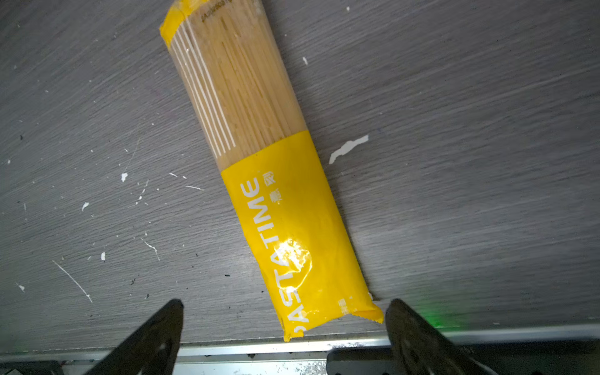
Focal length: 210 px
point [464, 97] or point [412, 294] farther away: point [412, 294]
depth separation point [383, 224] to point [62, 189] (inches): 3.5
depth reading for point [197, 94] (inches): 6.3
